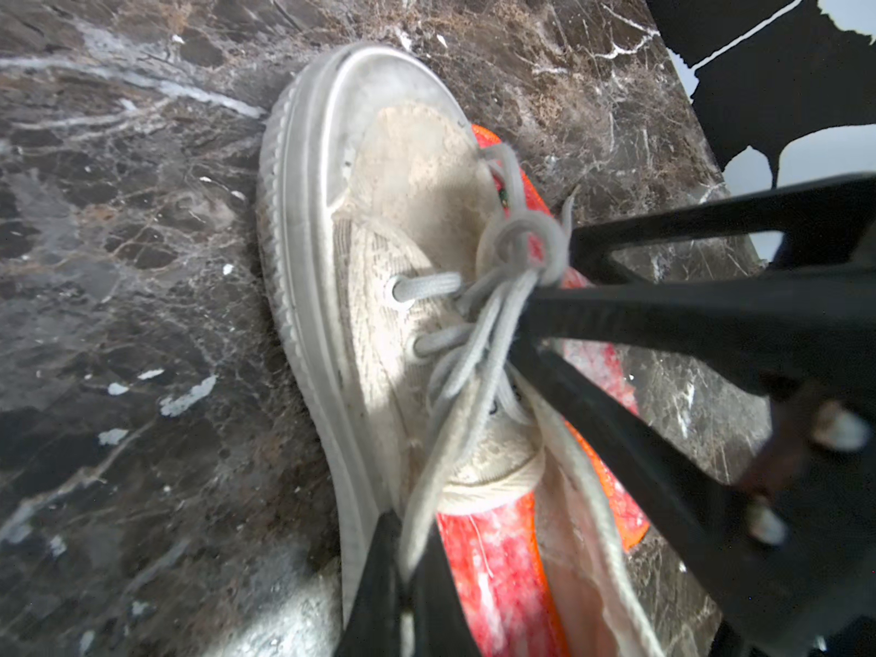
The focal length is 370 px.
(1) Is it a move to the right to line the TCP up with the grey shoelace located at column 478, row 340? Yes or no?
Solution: Yes
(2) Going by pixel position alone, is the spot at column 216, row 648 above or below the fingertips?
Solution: Below
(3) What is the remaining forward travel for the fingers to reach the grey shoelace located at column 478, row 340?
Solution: 0.020 meters
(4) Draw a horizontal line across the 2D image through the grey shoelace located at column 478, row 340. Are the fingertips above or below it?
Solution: Below
